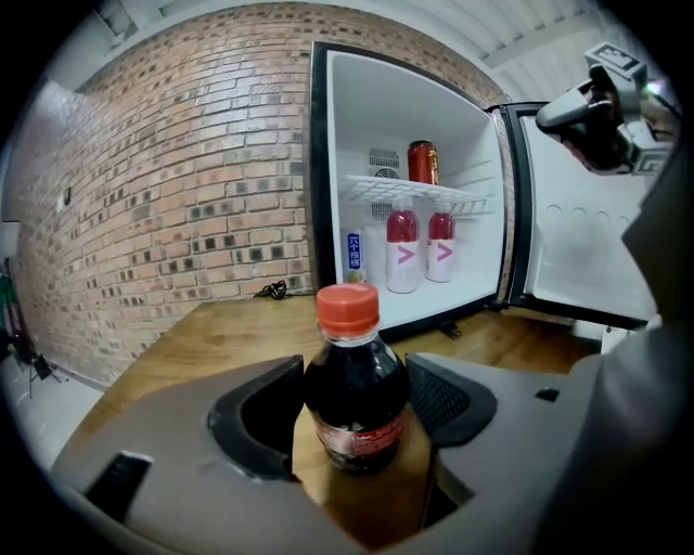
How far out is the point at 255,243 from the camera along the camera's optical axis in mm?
522

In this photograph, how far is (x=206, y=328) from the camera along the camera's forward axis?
304mm

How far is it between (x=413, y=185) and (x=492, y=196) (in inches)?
8.86

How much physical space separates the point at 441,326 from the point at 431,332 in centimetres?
2.7

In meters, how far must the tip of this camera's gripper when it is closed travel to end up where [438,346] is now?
0.192

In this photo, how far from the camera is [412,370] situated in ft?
0.321

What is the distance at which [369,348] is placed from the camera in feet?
0.316

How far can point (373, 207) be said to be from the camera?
1.235 ft

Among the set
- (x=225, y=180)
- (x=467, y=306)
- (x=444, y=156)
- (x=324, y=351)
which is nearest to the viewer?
(x=324, y=351)

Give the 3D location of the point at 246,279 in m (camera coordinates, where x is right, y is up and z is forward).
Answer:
(-0.368, -0.013, 0.539)

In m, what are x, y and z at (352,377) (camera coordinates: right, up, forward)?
(0.003, -0.062, 0.089)

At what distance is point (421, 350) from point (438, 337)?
0.160ft

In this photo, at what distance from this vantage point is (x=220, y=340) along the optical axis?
0.880 ft

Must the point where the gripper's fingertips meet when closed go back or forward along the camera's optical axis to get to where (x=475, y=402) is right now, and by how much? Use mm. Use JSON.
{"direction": "back", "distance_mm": 63}

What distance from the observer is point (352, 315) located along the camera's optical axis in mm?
94

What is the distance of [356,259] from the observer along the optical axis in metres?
0.287

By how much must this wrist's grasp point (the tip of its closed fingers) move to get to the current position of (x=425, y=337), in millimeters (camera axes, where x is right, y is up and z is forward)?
(124, -53, 144)

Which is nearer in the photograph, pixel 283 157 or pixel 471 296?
pixel 471 296

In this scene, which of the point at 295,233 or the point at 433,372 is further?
the point at 295,233

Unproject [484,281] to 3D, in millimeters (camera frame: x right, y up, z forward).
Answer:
(331, -14, 331)

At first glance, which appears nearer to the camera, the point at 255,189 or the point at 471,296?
the point at 471,296

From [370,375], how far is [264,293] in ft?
1.691

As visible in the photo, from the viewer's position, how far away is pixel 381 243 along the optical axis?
40.1cm

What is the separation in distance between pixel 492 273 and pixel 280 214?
2.116 feet

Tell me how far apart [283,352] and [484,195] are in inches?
20.91

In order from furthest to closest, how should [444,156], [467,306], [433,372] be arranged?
[444,156] → [467,306] → [433,372]

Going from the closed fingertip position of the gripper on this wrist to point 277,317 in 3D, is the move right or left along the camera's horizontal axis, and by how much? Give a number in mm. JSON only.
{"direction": "left", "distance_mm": 179}
